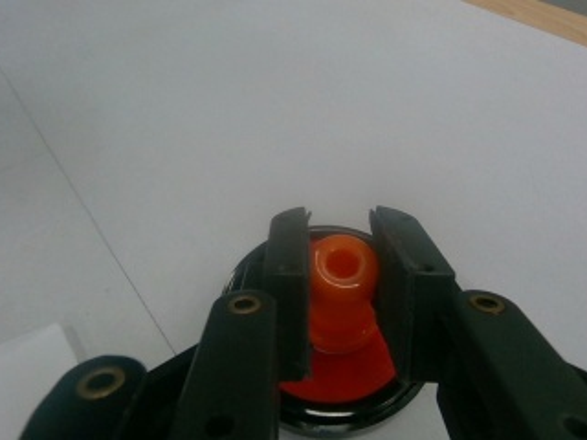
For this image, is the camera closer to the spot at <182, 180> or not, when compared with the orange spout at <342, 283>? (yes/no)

No.

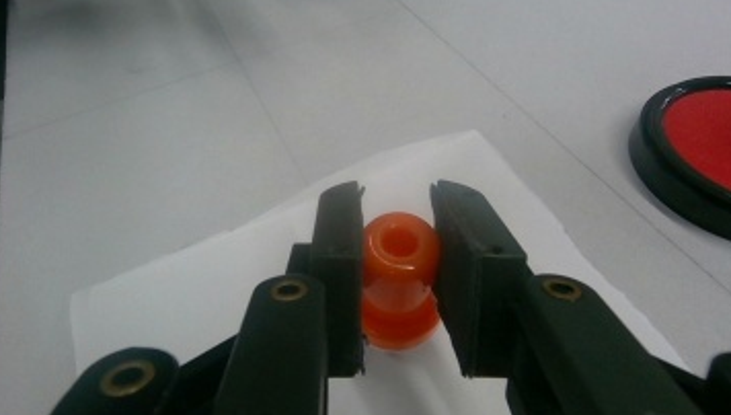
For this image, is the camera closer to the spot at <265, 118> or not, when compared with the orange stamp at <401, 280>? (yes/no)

No.

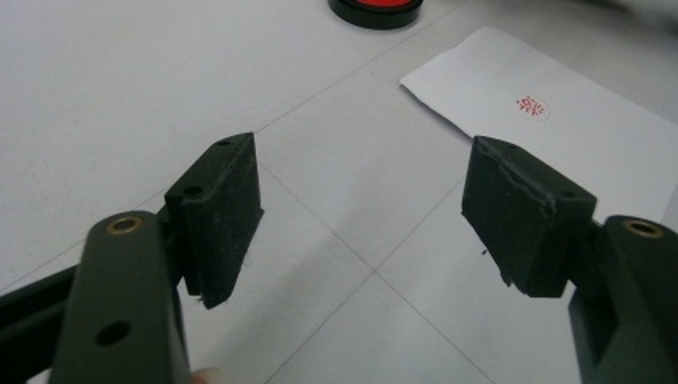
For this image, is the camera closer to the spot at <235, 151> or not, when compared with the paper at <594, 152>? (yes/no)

Yes.

